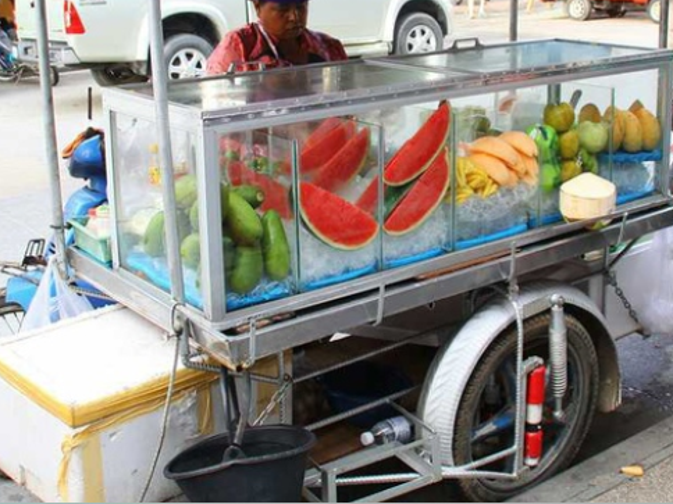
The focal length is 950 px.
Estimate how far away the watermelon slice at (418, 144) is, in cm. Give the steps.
Edge pixels: (450, 109), (384, 182)
True size ≈ 31.8 cm
Size in the image = √((450 - 384)² + (182 - 109)²) = 98 px
Distance from the camera = focal length × true size / size in the image = 950 × 31.8 / 98 = 308.3 cm
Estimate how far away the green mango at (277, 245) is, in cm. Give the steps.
Edge pixels: (271, 209), (278, 281)
True size ≈ 20.7 cm
Size in the image = √((278 - 271)² + (281 - 209)²) = 72 px
Distance from the camera = focal length × true size / size in the image = 950 × 20.7 / 72 = 273.1 cm
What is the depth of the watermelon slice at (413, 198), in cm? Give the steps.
Edge pixels: (448, 160), (384, 232)
True size ≈ 31.1 cm
Size in the image = √((448 - 384)² + (232 - 160)²) = 96 px
Distance from the camera = focal length × true size / size in the image = 950 × 31.1 / 96 = 307.8 cm
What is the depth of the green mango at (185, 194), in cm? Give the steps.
Edge pixels: (185, 174), (186, 209)
True size ≈ 10.0 cm
Size in the image = √((186 - 185)² + (209 - 174)²) = 35 px
Distance from the camera = focal length × true size / size in the image = 950 × 10.0 / 35 = 271.4 cm
